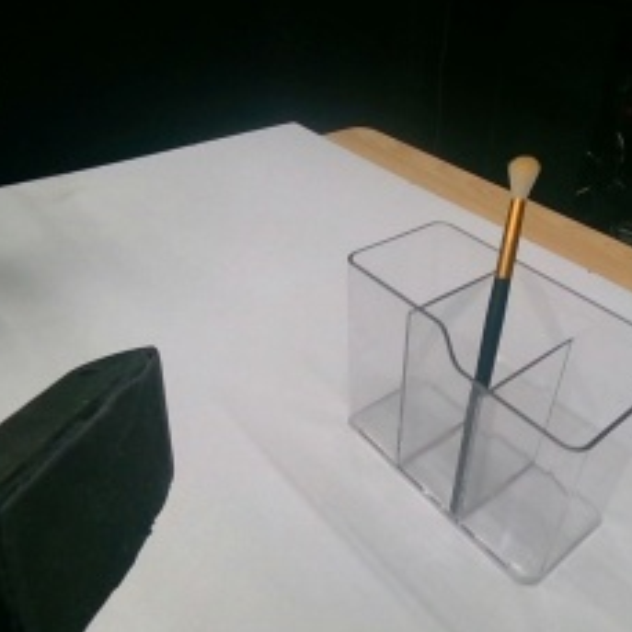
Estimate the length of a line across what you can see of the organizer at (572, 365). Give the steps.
Physical size ~ 13.2 cm
Edge pixels: (349, 325), (619, 476)
Size in the image = sqrt((619 - 349)**2 + (476 - 325)**2) = 309 px
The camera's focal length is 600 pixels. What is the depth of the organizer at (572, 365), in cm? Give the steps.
Distance from the camera = focal length * physical size / size in the image = 600 * 13.2 / 309 = 25.6 cm
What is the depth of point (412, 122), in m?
1.59
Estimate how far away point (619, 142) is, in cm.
185.7
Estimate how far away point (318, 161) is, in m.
0.60
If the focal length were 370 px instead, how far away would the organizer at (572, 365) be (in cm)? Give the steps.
Distance from the camera = focal length * physical size / size in the image = 370 * 13.2 / 309 = 15.8 cm
